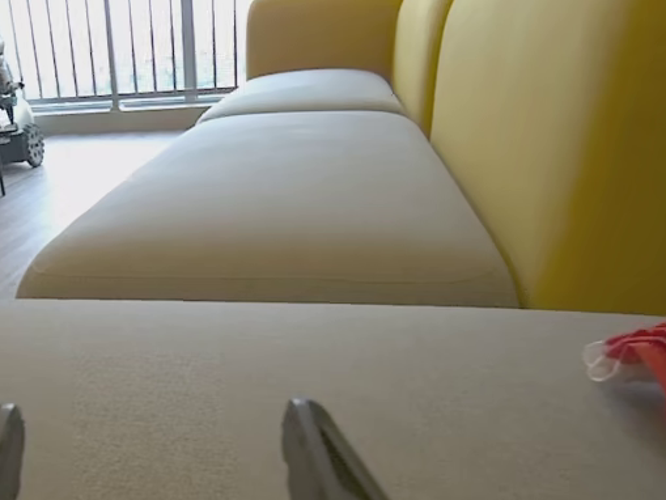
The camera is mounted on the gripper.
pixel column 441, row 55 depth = 161 centimetres.
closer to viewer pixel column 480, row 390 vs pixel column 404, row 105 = Pixel column 480, row 390.
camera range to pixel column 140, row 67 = 396 centimetres.
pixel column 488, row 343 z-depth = 45 centimetres.
